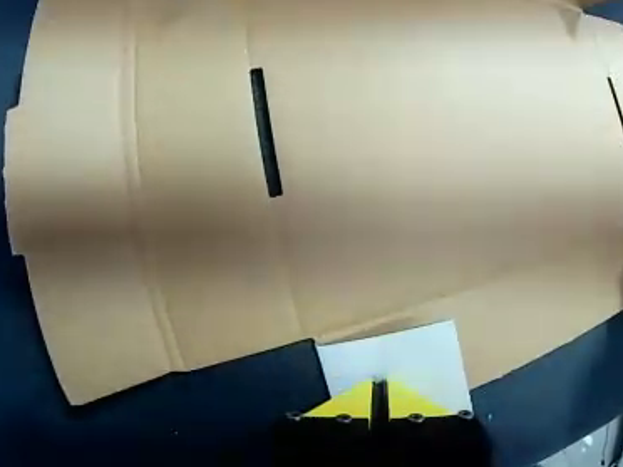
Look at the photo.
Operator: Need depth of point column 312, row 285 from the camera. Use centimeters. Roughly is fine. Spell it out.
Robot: eleven centimetres
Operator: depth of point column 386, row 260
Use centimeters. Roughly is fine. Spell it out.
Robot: eleven centimetres
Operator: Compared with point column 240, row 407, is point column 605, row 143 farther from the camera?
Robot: yep
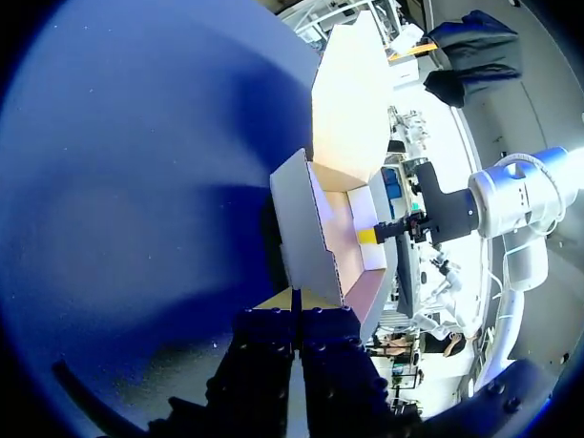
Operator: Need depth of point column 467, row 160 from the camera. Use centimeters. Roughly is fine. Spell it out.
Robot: three hundred eighteen centimetres
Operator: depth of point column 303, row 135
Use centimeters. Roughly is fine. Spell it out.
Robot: twenty-three centimetres
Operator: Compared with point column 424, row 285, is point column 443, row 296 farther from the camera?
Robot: nope
